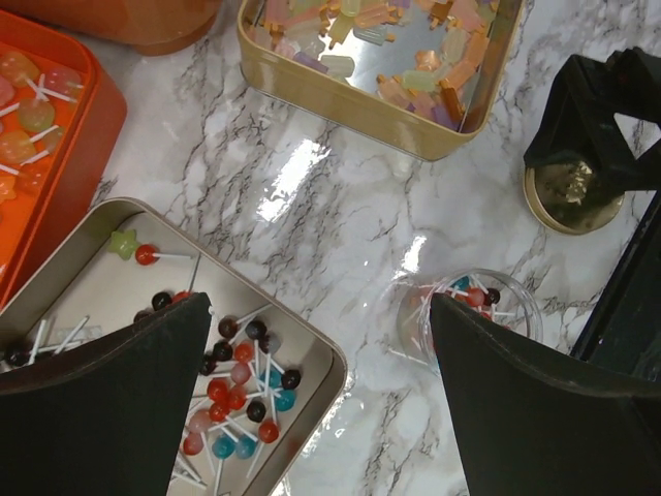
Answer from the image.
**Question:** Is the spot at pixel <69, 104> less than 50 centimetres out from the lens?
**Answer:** Yep

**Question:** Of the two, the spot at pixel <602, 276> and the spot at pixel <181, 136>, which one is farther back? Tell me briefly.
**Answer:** The farther one is the spot at pixel <602, 276>.

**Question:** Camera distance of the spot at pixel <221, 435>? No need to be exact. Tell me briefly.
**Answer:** Around 29 centimetres.

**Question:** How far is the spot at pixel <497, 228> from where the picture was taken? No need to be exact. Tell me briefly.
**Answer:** The depth is 34 centimetres.

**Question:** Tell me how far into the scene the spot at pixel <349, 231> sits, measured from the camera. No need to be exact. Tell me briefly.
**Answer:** Around 32 centimetres.

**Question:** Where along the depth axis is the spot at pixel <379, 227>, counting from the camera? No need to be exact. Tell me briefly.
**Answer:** About 32 centimetres.

